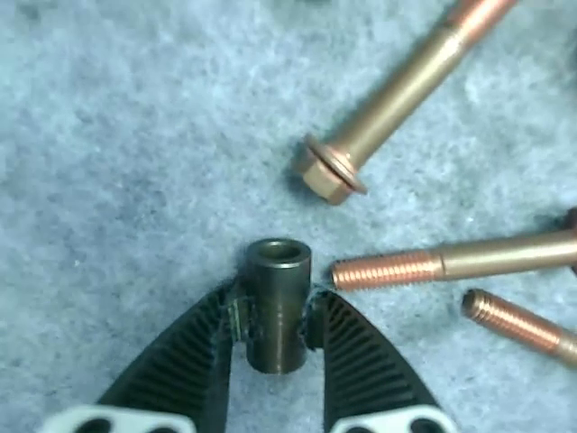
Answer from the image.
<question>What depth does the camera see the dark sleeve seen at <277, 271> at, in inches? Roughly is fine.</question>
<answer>4 in</answer>
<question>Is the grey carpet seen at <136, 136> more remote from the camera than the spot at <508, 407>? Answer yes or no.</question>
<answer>no</answer>
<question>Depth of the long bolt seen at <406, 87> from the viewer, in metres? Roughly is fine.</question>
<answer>0.09 m</answer>
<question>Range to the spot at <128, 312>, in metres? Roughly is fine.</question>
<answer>0.12 m</answer>
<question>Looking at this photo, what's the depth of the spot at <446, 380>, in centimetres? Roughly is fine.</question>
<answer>13 cm</answer>
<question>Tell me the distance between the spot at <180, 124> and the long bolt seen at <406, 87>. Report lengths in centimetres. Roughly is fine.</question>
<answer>6 cm</answer>
